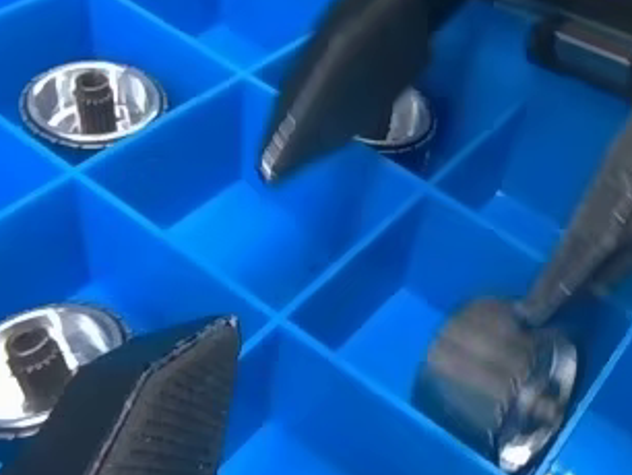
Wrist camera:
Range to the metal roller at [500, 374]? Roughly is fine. About 0.15 meters
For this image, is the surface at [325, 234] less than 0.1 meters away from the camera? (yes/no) No
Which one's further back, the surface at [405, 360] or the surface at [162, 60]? The surface at [162, 60]
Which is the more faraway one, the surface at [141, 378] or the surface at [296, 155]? The surface at [296, 155]
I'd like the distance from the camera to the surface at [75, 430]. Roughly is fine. About 0.07 meters
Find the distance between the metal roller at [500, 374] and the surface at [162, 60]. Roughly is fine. About 0.13 meters
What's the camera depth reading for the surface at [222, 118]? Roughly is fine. About 0.21 meters
